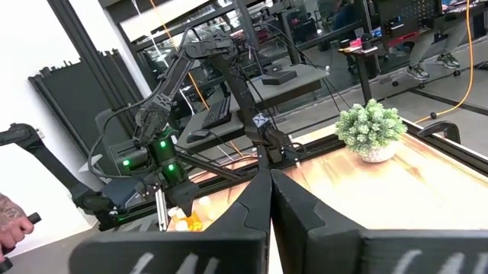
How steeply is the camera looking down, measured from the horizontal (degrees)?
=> 22
